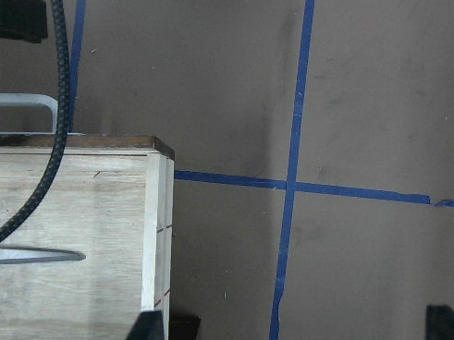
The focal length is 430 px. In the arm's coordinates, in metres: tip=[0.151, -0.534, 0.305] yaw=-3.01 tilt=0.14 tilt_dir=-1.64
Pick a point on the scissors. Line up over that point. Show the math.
Scissors: at (0, 256)
Spot straight below the gripper: (266, 223)
Error right in the picture ≈ -0.217 m
Error up in the picture ≈ -0.008 m
Picture right, in the arm's axes = (cos(yaw), sin(yaw)) = (cos(-3.01), sin(-3.01)) = (-0.991, -0.131)
Picture up, in the arm's axes = (-sin(yaw), cos(yaw)) = (0.131, -0.991)
Move = error right · picture right + error up · picture up = -0.217 · (-0.991, -0.131) + (-0.008) · (0.131, -0.991) = (0.214, 0.036) m
New position = tip + move = (0.151, -0.534) + (0.214, 0.036) = (0.365, -0.498) m
Distance to move = √(0.214² + 0.036²) = 0.217 m
Lined up before moving (within 0.02 m)? 0.217 ≥ 0.02, so no
